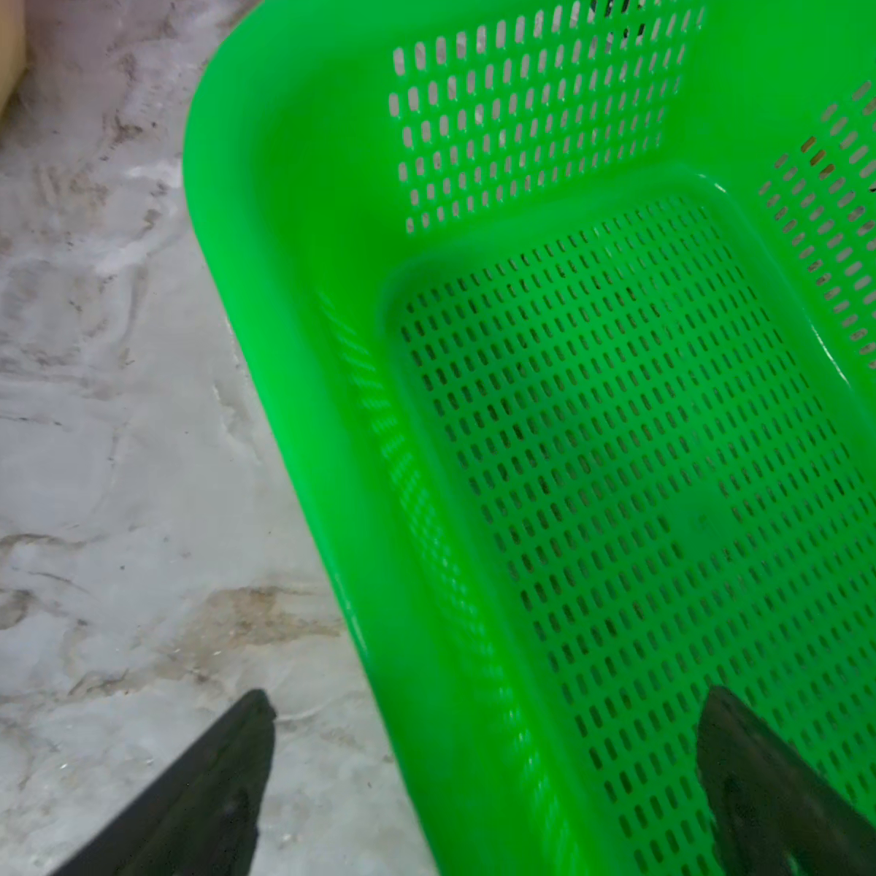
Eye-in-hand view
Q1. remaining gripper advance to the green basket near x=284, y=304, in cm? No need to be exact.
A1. 5 cm

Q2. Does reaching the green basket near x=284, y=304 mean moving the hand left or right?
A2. Left

